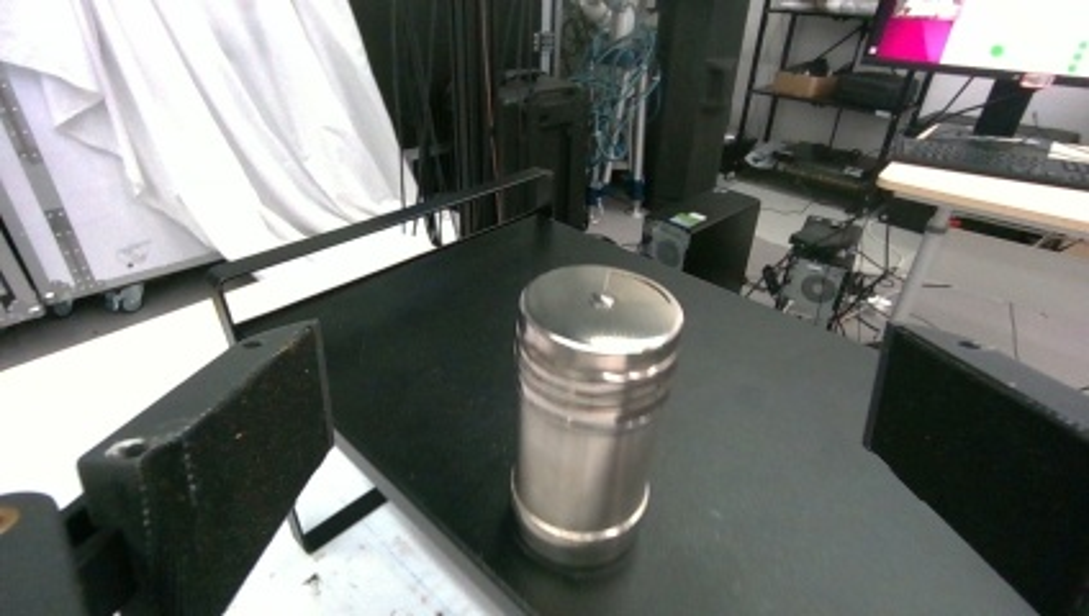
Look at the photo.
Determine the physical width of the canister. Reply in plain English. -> Roughly 1.3 inches.
